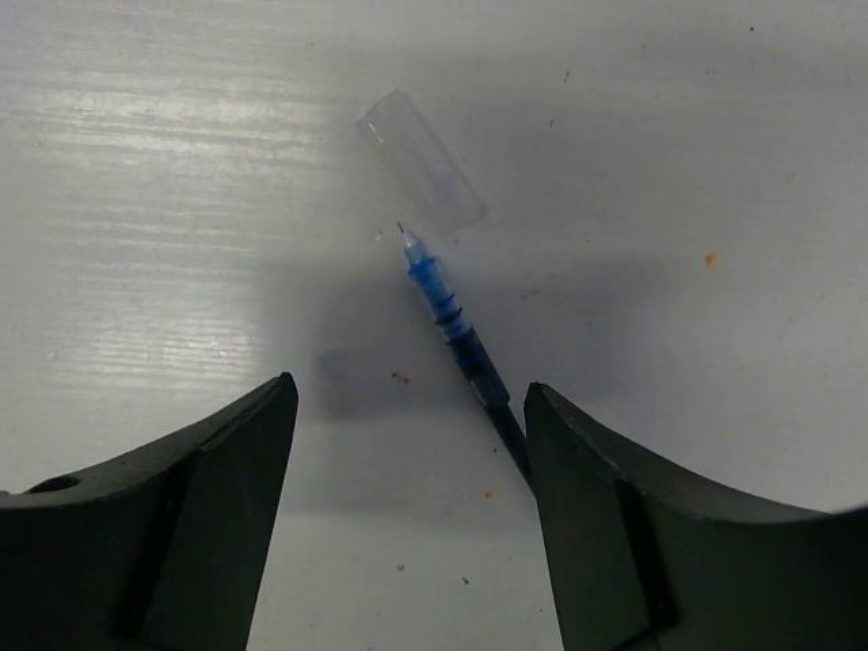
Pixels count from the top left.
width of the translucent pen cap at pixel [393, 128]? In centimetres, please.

1.6

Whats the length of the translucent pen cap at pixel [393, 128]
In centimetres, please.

4.2

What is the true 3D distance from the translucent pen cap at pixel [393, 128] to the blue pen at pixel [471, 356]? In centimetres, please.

7.1

